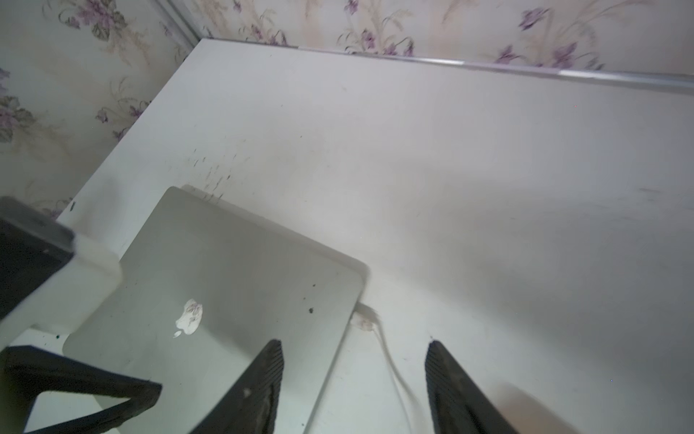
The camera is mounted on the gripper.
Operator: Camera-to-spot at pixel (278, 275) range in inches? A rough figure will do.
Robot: 9 in
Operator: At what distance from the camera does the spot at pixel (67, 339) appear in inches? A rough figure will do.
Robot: 11 in
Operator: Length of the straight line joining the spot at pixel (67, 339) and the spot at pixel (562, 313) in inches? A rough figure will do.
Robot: 20 in
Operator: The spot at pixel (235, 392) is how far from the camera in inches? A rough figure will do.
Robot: 3 in
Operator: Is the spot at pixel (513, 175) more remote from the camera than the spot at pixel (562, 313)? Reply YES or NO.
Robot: YES
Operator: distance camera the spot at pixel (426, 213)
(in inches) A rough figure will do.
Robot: 9 in
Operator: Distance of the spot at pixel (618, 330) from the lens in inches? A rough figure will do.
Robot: 7 in
